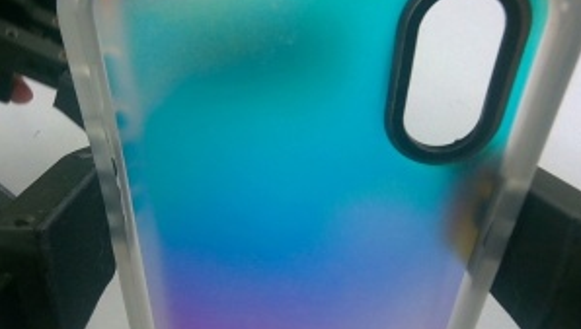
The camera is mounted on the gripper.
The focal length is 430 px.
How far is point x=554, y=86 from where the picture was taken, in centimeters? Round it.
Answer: About 7 centimeters.
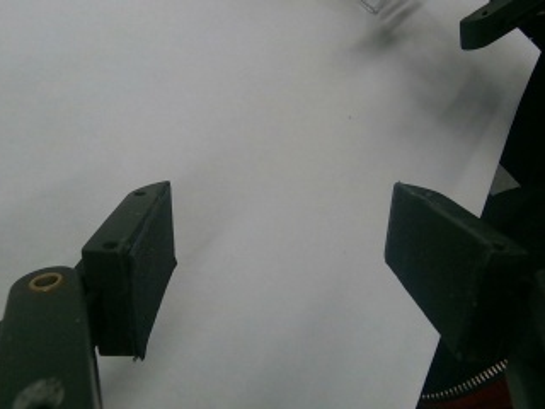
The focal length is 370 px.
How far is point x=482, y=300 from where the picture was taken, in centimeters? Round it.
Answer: About 8 centimeters.
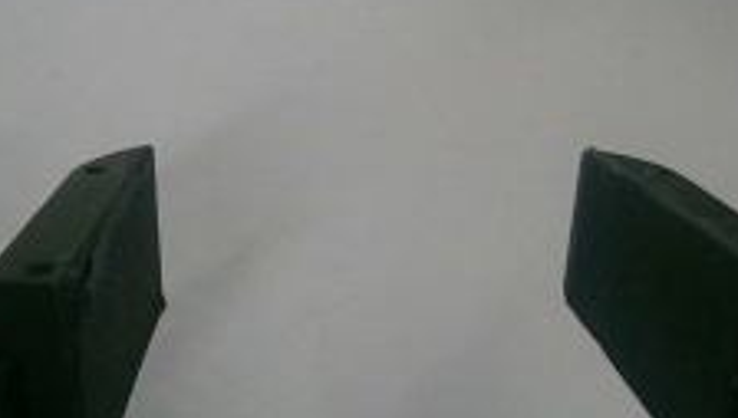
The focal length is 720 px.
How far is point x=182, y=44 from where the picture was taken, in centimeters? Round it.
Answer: About 17 centimeters.
